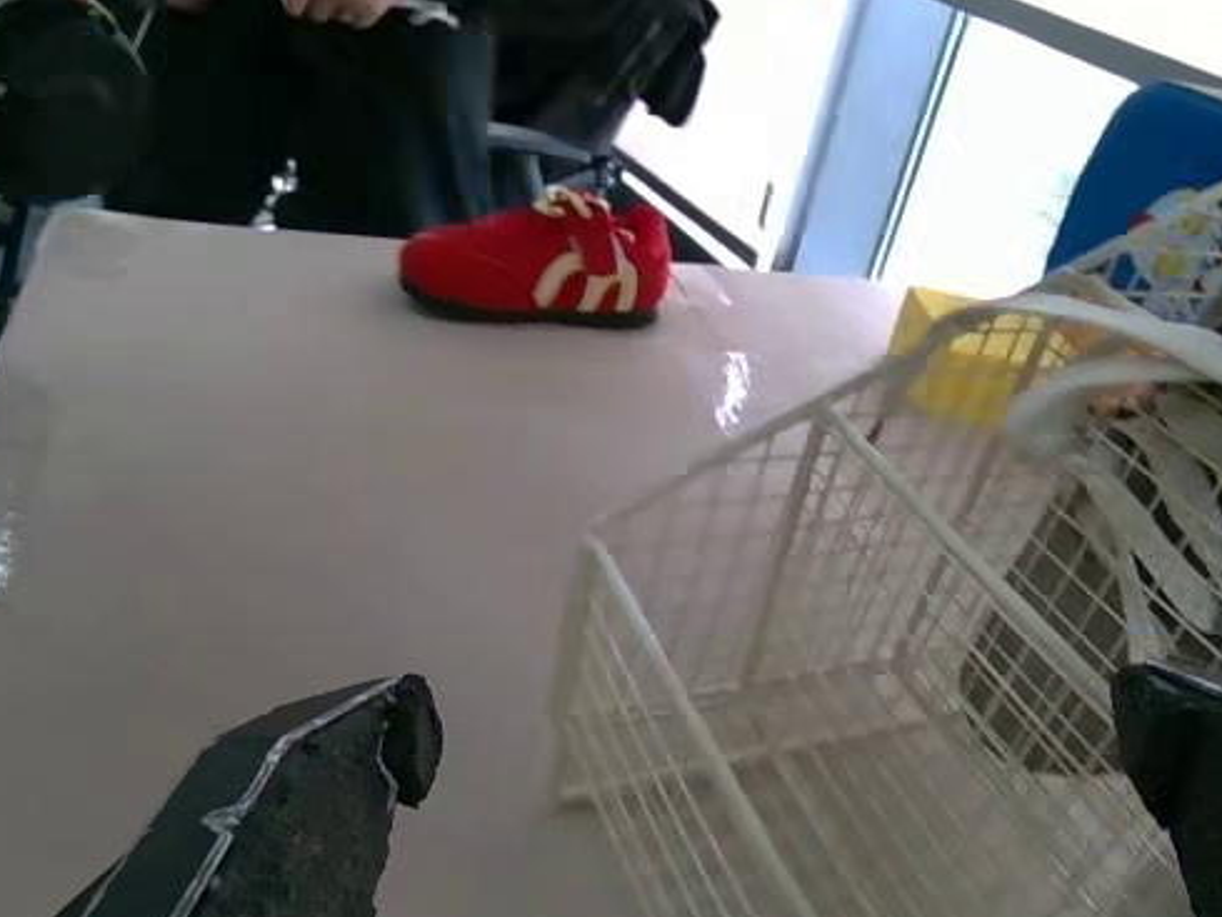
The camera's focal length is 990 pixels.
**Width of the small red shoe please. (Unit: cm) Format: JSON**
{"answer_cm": 7}

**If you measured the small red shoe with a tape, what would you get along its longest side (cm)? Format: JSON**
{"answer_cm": 16}

